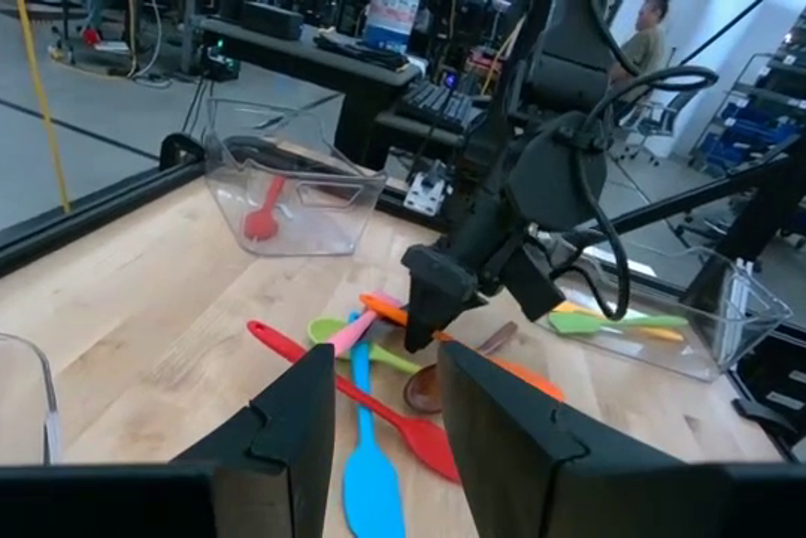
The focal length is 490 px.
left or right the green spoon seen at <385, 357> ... right
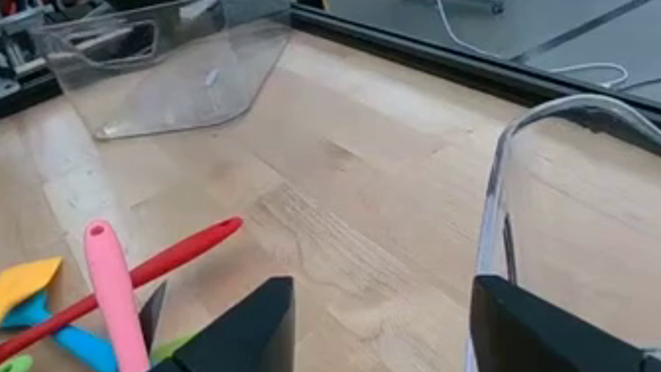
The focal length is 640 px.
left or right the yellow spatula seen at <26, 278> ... left
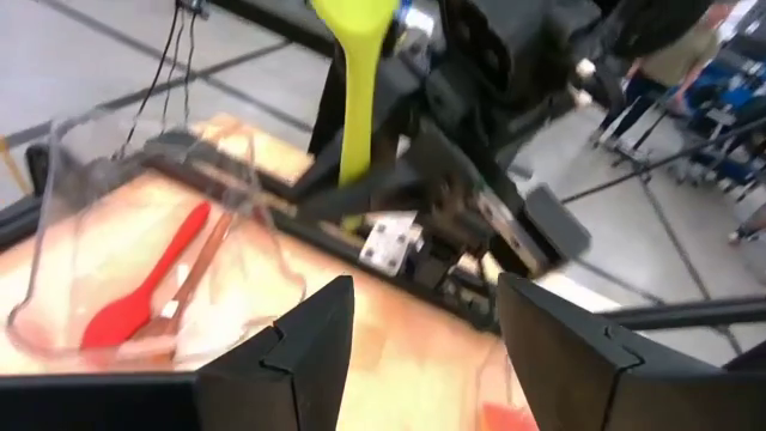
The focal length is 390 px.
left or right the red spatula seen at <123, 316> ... left
